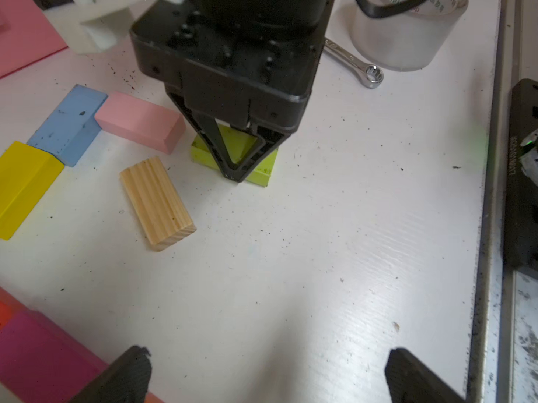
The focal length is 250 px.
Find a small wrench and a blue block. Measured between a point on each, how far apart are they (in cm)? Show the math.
Small wrench: pixel (370, 74), depth ≈ 23.9 cm
Blue block: pixel (68, 131), depth ≈ 18.1 cm
Gap across the image ≈ 25.6 cm
Depth gap = 23.9 − 18.1 = 5.8 cm
Distance = √(gap across the image² + depth gap²) = √(25.6² + 5.8²) = 26.2 cm
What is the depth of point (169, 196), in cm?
16.8
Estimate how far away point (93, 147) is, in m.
0.194
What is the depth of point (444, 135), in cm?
22.5
